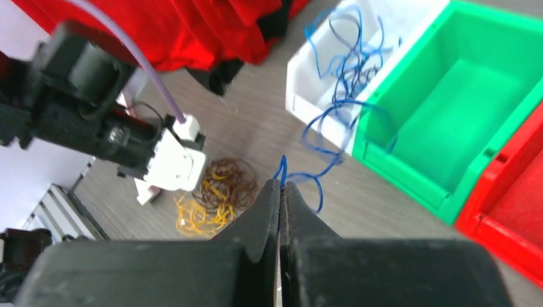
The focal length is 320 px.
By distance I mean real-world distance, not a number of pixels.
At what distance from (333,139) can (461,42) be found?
0.171 meters

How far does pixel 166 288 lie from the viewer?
0.032 m

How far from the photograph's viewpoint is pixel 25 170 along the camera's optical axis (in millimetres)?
686

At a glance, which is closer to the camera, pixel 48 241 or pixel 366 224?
pixel 366 224

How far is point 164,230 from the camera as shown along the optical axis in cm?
49.6

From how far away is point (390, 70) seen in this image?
312mm

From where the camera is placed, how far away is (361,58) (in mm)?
428

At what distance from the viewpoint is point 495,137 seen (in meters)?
0.239

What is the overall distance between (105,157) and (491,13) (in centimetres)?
40.2

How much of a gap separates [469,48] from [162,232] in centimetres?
47.0

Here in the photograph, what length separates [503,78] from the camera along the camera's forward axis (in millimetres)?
325

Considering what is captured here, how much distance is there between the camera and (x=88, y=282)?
3.2 cm

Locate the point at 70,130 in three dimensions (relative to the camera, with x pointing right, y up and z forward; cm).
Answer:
(-19.1, 2.2, 31.4)

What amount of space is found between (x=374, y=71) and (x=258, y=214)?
0.360 meters

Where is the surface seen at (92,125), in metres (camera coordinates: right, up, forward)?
(-0.174, 0.027, 0.320)

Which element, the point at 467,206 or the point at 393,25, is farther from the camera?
the point at 393,25

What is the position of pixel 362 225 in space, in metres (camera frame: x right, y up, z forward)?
(0.098, -0.078, 0.344)

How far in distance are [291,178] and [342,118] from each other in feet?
0.328

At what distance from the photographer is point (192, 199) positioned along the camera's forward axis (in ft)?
1.613

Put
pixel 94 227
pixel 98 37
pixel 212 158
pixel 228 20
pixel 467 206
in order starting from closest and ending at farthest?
1. pixel 467 206
2. pixel 98 37
3. pixel 228 20
4. pixel 212 158
5. pixel 94 227

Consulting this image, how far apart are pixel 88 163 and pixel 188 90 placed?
0.301 m

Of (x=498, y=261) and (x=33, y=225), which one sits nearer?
(x=498, y=261)

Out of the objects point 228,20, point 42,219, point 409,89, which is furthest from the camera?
point 42,219
